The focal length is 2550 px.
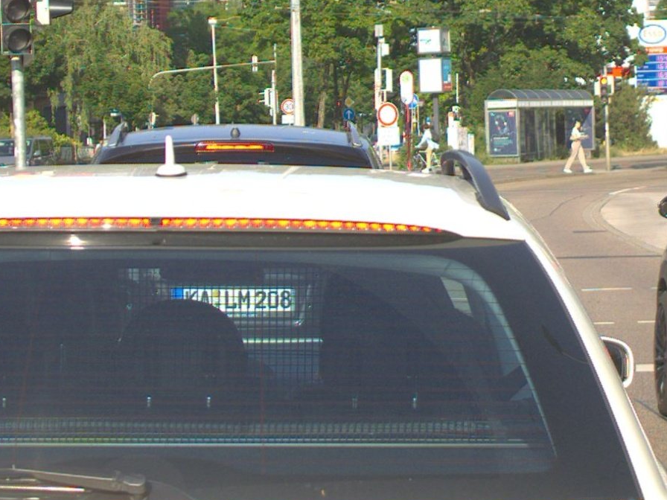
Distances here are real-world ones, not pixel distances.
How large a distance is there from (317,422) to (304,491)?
215mm

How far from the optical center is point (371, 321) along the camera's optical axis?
3482 millimetres

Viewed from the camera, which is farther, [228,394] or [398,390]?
[228,394]

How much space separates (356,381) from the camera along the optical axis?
139 inches

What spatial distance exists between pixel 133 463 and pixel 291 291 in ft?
1.07

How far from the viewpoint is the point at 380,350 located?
11.4ft

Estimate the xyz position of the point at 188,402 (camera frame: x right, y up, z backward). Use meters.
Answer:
(-0.21, -0.21, -3.62)

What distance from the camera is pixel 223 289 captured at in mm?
3506

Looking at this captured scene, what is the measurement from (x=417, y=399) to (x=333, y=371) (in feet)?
0.48

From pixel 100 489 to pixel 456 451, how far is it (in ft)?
1.73

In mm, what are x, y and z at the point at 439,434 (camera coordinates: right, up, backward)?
(138, -239, -3330)

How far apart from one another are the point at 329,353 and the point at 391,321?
0.50 feet

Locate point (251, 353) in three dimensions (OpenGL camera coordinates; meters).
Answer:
(-0.12, -0.15, -3.65)

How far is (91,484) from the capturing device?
134 inches

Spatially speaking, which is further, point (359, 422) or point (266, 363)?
point (266, 363)

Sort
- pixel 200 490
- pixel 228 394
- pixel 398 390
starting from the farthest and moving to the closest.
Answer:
pixel 228 394
pixel 398 390
pixel 200 490

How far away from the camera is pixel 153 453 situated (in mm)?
3429

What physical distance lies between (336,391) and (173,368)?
0.26 metres

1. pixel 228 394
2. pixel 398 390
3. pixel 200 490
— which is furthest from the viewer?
pixel 228 394

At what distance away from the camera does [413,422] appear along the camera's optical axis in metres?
3.64

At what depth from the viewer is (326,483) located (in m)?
3.76

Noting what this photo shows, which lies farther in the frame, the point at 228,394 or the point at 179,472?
the point at 228,394

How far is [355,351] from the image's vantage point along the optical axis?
11.8 feet
